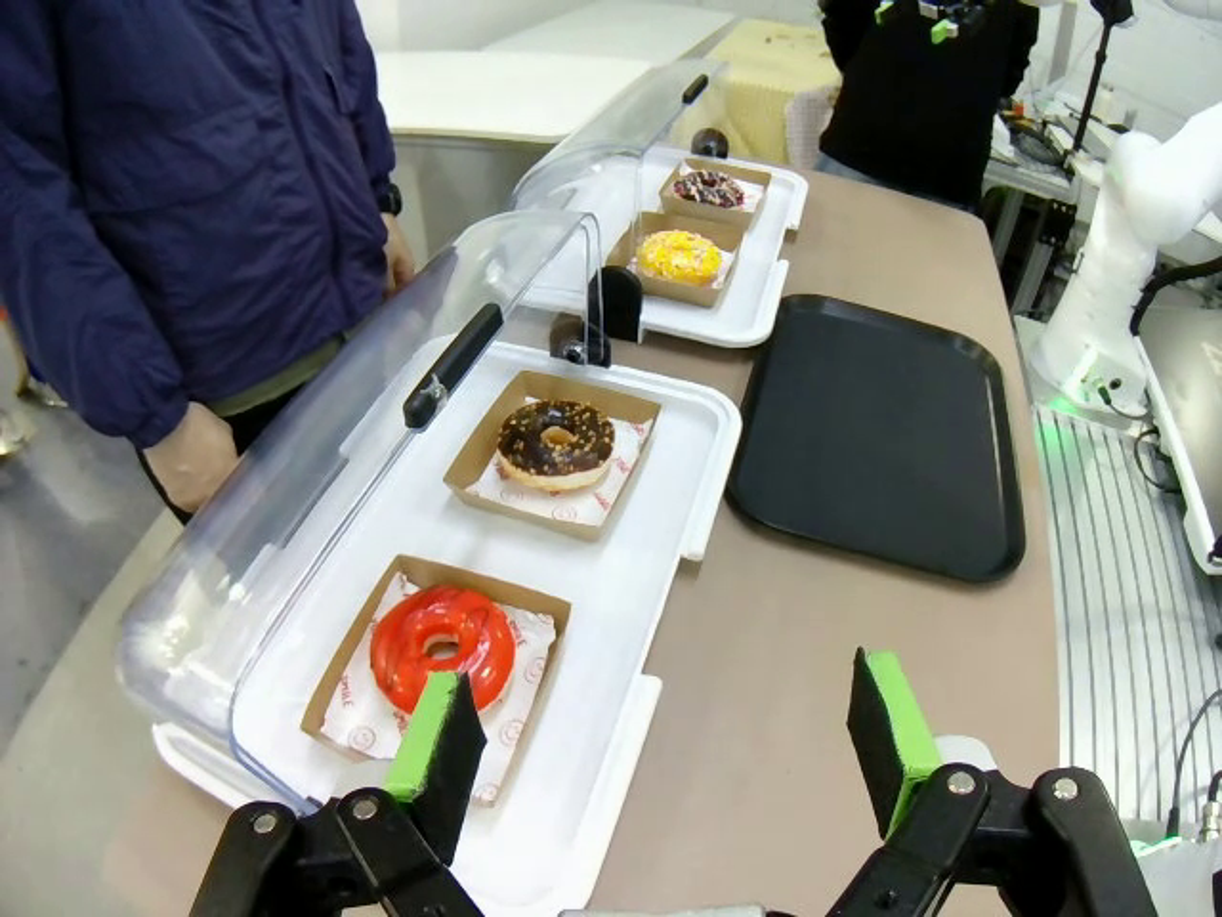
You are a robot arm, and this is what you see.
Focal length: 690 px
Could you tell me the width of the yellow donut? -> 92 mm
Distance from camera: which is greater, the yellow donut or the tray seen at (875,453)? -> the yellow donut
Measure the straight-line distance from the yellow donut seen at (680,256) to the tray seen at (875,453). -> 307 mm
